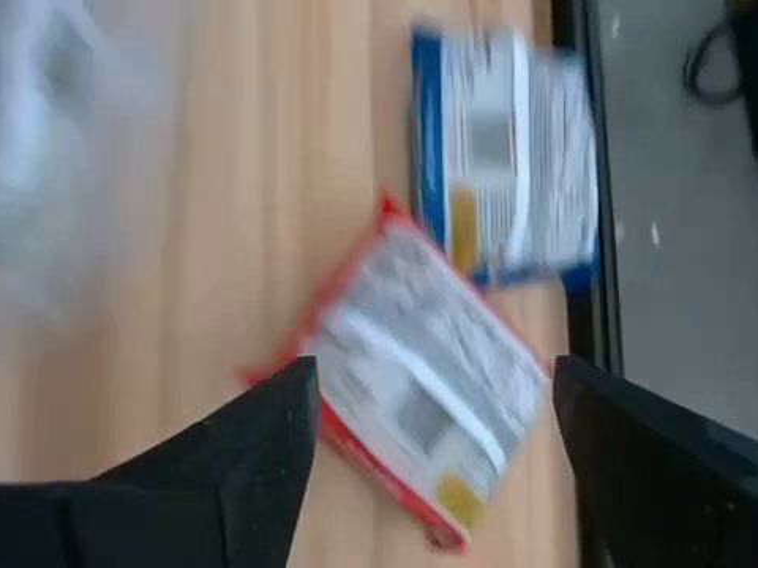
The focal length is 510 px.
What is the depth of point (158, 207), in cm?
22.0
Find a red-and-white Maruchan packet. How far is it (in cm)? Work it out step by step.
Location: (435, 381)
Edge pixels: (344, 455), (488, 307)
Span in the image = √((488 − 344)² + (455 − 307)²) = 206 px
Real span ≈ 9.5 cm
Distance from the camera = focal length × real span / span in the image = 510 × 9.5 / 206 = 23.5 cm
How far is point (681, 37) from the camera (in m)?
1.926
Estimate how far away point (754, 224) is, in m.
1.985
